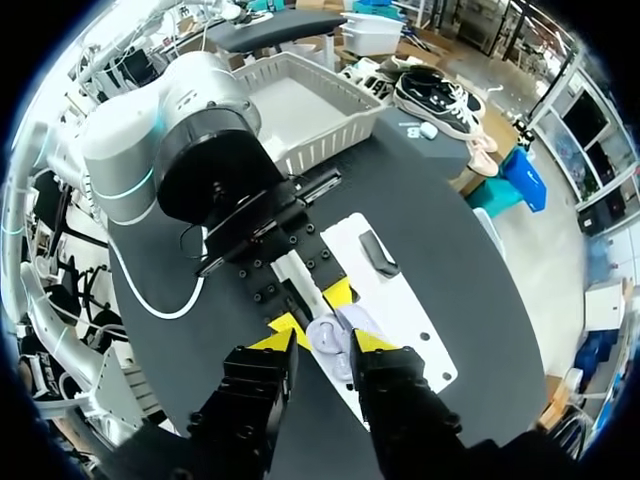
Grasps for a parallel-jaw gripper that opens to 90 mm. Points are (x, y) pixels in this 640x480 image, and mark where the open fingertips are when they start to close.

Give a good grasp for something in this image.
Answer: [[363, 266], [388, 249]]

